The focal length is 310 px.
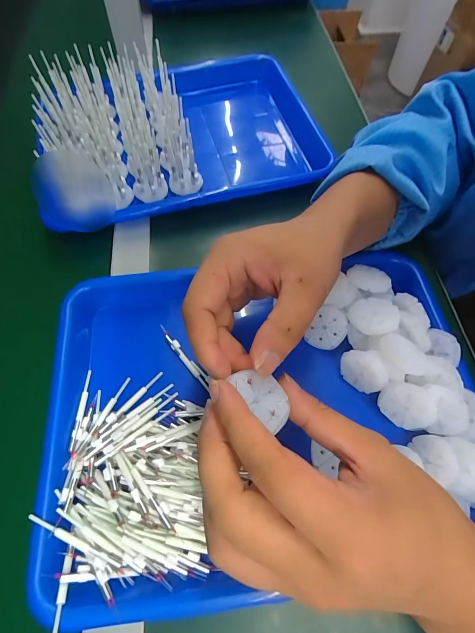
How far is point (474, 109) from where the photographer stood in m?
0.278

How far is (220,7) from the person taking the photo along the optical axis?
1.898 feet

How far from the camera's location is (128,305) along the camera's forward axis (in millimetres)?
285

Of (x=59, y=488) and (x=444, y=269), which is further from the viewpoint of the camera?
(x=444, y=269)

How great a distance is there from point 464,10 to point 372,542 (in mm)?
1830

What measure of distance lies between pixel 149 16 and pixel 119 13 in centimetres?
9.9

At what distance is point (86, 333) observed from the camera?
0.275m

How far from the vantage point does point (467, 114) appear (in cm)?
28.3

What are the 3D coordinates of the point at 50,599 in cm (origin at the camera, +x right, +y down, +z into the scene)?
(-11.4, 17.3, 18.0)

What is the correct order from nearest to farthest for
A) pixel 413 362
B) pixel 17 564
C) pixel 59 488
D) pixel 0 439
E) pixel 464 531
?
pixel 464 531, pixel 59 488, pixel 413 362, pixel 17 564, pixel 0 439

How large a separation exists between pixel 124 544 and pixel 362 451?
0.162 metres

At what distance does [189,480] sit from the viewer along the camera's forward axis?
0.745 feet

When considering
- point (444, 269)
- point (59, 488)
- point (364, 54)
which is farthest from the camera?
point (364, 54)

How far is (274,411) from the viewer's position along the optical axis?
0.172 metres

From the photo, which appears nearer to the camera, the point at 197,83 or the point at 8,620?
the point at 197,83

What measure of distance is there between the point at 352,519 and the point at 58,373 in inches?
9.51

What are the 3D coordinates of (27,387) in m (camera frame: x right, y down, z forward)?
(-0.525, 0.178, 0.748)

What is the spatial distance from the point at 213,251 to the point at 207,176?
0.765 ft

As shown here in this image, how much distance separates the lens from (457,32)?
1.257 m

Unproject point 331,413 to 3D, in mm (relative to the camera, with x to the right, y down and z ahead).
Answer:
(51, 54, 173)

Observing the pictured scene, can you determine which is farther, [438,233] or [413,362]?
[438,233]

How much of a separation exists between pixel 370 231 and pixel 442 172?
7.5 cm

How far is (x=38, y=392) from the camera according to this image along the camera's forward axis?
2.501 feet
